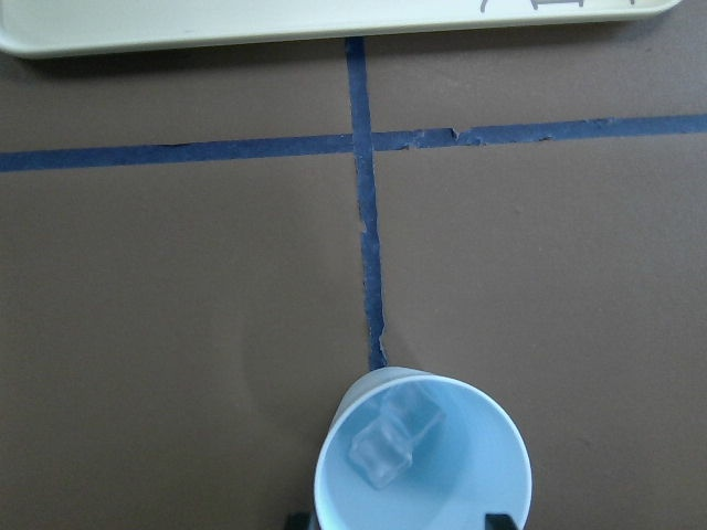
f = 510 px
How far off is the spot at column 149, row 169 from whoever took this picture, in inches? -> 10.2 in from the camera.
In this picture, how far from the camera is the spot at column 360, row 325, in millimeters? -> It's roughly 261 mm from the lens.
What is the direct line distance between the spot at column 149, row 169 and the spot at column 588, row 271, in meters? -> roughly 0.233 m
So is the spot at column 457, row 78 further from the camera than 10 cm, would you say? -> yes
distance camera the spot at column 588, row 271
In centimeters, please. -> 26.9 cm from the camera.
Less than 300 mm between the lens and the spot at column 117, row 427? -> yes
